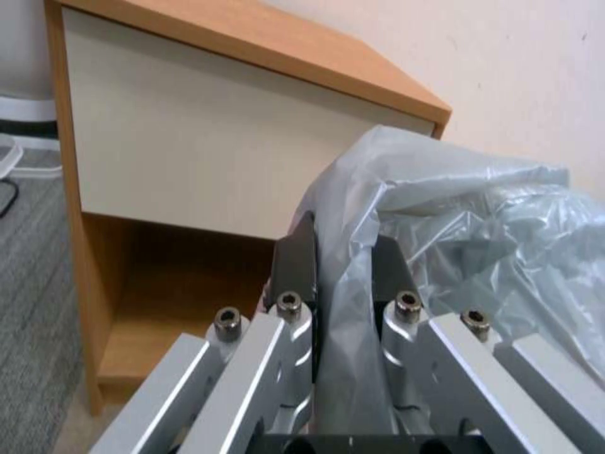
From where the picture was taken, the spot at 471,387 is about 6.4 centimetres away.
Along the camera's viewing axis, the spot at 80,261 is 34.0 centimetres out.
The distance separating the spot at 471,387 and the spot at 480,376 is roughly 0.3 centimetres.
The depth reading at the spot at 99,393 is 44.0 centimetres.
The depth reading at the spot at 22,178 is 74.0 centimetres.
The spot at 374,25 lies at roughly 63.2 centimetres from the camera.
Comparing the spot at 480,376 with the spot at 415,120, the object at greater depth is the spot at 415,120.
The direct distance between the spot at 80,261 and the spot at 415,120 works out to 38.3 centimetres.
